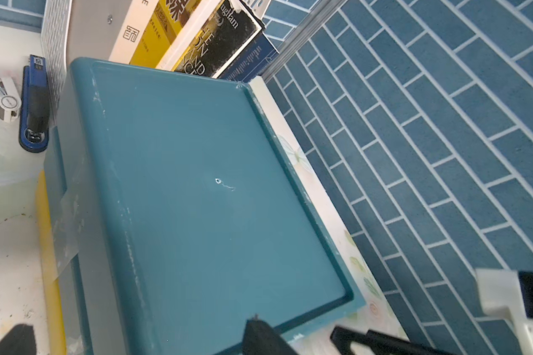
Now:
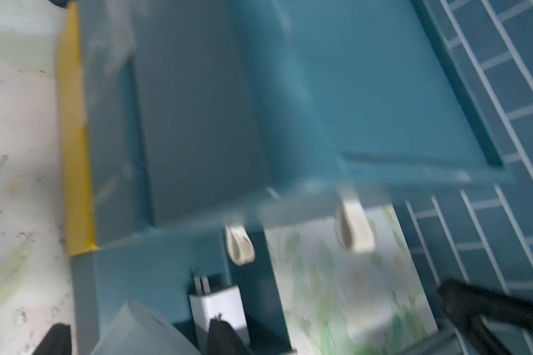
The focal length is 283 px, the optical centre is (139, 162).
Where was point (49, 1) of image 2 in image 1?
[26, 151]
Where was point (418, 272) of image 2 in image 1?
[403, 311]
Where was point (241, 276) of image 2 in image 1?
out of view
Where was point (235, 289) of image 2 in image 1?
out of view
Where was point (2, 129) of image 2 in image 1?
out of view
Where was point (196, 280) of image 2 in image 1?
out of view
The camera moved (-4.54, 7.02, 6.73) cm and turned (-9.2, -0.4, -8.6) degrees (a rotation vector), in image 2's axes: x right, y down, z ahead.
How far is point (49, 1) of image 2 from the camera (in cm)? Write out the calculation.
Same point in image 1: (26, 151)
Lens distortion: small, but non-square pixels can throw off triangulation
Depth ≈ 32.3 cm
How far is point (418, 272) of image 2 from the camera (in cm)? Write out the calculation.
Same point in image 1: (403, 311)
Lens distortion: small, but non-square pixels can throw off triangulation
Depth ≈ 57.9 cm
